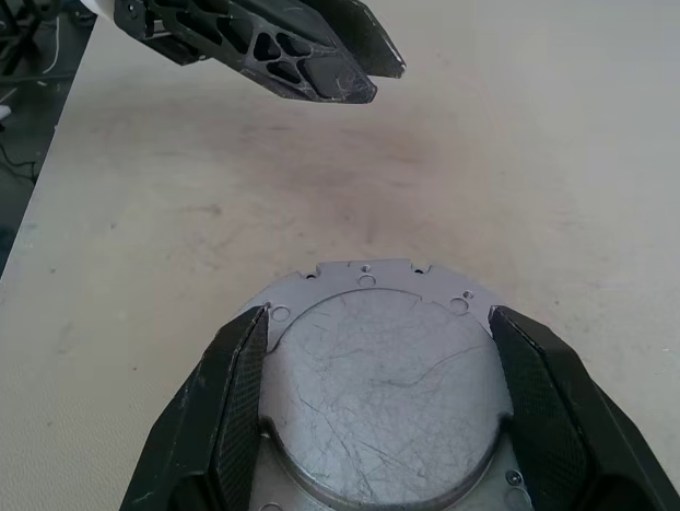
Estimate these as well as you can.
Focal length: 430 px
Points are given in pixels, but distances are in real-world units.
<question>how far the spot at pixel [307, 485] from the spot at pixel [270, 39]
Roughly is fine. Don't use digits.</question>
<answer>eleven centimetres</answer>
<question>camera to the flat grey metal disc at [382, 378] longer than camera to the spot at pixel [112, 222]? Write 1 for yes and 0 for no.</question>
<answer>0</answer>
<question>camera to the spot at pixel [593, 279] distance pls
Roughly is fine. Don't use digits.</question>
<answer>seventeen centimetres</answer>
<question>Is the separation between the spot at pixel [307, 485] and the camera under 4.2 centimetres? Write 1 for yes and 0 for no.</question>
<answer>0</answer>
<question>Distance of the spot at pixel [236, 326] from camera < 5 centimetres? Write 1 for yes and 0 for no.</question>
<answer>0</answer>
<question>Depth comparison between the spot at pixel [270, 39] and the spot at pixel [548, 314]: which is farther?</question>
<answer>the spot at pixel [548, 314]</answer>
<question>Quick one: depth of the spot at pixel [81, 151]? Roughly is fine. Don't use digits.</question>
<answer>twenty-three centimetres</answer>
